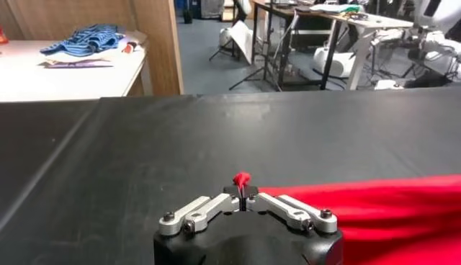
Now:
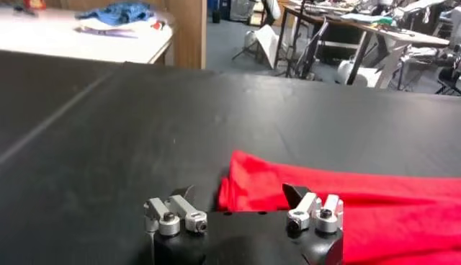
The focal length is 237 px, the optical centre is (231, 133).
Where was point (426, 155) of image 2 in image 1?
[399, 160]
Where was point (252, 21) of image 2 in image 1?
[224, 18]
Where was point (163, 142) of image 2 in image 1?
[150, 189]
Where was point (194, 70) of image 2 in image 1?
[173, 97]
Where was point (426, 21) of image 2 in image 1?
[390, 2]
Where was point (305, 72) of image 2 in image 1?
[283, 65]
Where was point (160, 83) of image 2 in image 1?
[139, 119]
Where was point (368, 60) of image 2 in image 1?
[342, 45]
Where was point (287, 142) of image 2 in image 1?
[270, 169]
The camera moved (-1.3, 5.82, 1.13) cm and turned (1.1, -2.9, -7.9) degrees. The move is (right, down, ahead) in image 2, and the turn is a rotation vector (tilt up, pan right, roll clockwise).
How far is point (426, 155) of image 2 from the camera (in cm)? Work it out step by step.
In image 1: (399, 160)
Lens distortion: small
With the camera's turn undone = (399, 160) rotated by (-1.1, 2.9, 7.9) degrees = (412, 190)
Shift in y = 190 − 155 = 35 px
Pixels from centre = 190 − 133 = 57 px
Depth = (focal length × move down − pixels from centre × move ahead) ÷ shift = (237 × 5.82 − 57 × 1.13) ÷ 35 = (1379.34 − 64.41) ÷ 35 = 1314.93 ÷ 35 = 37.6 cm
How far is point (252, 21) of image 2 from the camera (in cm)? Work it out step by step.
In image 1: (224, 18)
Lens distortion: small
With the camera's turn undone = (224, 18) rotated by (-1.1, 2.9, 7.9) degrees = (251, 24)
Shift in y = 24 − 21 = 3 px, too small to triangulate
Estimated depth ≈ 584.0 cm
